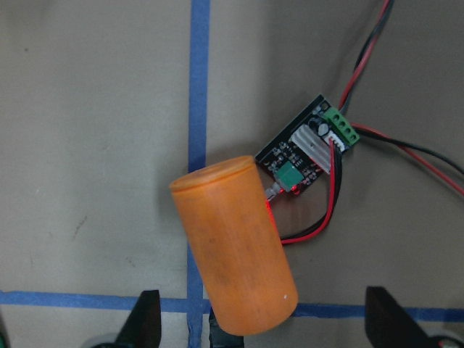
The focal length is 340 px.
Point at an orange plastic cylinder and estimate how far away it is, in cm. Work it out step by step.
Position in the image: (220, 199)
Edges: (196, 261), (278, 234)
Apparent size = √((278 − 196)² + (261 − 234)²) = 86 px
Real size ≈ 4.4 cm
Depth = focal length × real size ÷ apparent size = 340 × 4.4 ÷ 86 = 17.4 cm
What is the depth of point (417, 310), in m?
0.22
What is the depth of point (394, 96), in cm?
19.2
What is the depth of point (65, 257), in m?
0.21
